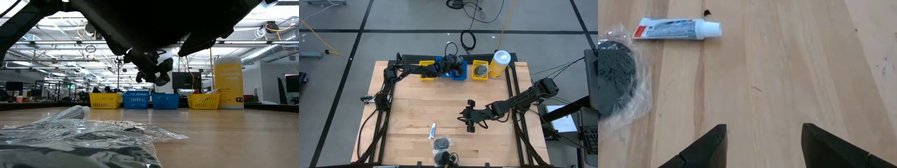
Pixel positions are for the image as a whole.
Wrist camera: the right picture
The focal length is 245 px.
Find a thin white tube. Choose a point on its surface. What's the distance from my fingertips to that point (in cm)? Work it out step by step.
Where the fingertips would meet: pixel (765, 134), depth ≈ 10.9 cm
Thin white tube: pixel (678, 28), depth ≈ 27.5 cm
Ahead = object depth − fingertip depth = 27.5 − 10.9 = 16.6 cm
Right of the fingertips ≈ -8.1 cm
Down from the fingertips ≈ -9.0 cm
Total distance = √(ahead² + right² + down²) = √(16.6² + (-8.1)² + (-9.0)²) = 20.5 cm
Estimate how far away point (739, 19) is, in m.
0.307
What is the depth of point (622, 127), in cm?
23.4
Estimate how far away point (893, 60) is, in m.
0.282
